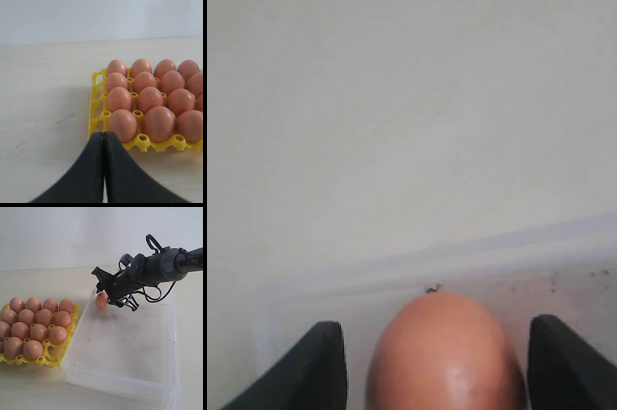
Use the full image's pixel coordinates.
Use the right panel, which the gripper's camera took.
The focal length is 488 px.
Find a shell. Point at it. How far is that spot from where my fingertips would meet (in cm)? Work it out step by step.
Where the fingertips would meet: at (435, 356), depth ≈ 12.0 cm
Shell: at (444, 397), depth ≈ 10.5 cm
Ahead = object depth - fingertip depth = 10.5 - 12.0 = -1.5 cm
Right of the fingertips ≈ 0.2 cm
Down from the fingertips ≈ 0.4 cm
Distance = √(ahead² + right² + down²) = √((-1.5)² + 0.2² + 0.4²) = 1.6 cm
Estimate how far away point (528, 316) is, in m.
0.148
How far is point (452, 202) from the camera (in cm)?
16.6
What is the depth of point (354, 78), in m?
0.196
